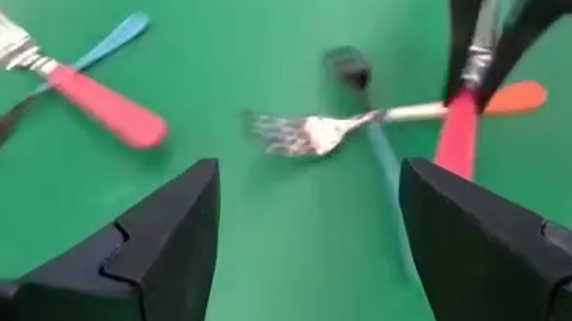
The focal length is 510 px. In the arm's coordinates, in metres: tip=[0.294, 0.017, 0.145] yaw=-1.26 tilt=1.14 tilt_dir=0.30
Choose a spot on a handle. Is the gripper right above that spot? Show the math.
Handle: at (457, 139)
Spot straight below the gripper: below the image
Gap right in the image ≈ 0.088 m
Gap up in the image ≈ 0.099 m
Image right, in the arm's axes = (cos(yaw), sin(yaw)) = (cos(-1.26), sin(-1.26)) = (0.306, -0.952)
Image up, in the arm's axes = (-sin(yaw), cos(yaw)) = (0.952, 0.306)
Move = gap right × image right + gap up × image up = 0.088 × (0.306, -0.952) + 0.099 × (0.952, 0.306) = (0.121, -0.053) m
New position = tip + move = (0.294, 0.017) + (0.121, -0.053) = (0.415, -0.036) m
Length of the move = √(0.121² + (-0.053)²) = 0.132 m
Lined up (within 0.02 m)? 0.132 ≥ 0.02, so no
